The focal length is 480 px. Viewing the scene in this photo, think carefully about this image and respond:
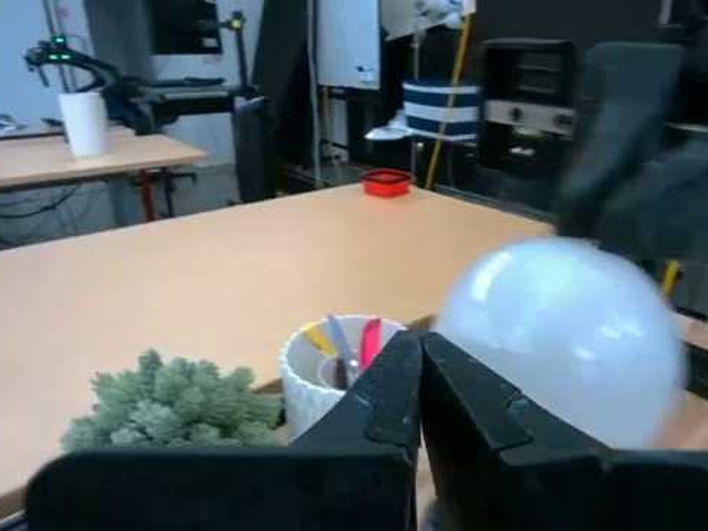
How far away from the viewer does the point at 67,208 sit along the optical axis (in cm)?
297.6

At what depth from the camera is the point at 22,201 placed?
284.2cm

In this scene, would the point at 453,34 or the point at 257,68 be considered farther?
the point at 257,68

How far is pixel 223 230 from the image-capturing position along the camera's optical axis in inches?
43.52

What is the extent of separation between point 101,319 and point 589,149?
751 mm

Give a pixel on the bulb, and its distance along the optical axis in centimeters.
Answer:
[568, 342], 9.9 centimeters

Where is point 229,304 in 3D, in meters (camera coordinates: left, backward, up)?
(0.198, -0.761, -0.062)

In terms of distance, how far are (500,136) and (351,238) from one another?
855 mm

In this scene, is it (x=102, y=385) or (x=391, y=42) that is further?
(x=391, y=42)

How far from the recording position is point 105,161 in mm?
1975

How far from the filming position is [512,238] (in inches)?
42.15

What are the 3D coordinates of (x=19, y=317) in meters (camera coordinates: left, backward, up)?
(0.506, -0.724, -0.079)

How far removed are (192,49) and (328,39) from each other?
4.022 feet

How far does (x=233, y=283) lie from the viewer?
83.3 cm

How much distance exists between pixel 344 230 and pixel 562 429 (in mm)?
1050

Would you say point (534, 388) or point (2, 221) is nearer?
point (534, 388)

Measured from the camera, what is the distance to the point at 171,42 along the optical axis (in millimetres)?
2722

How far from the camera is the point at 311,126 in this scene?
4266mm
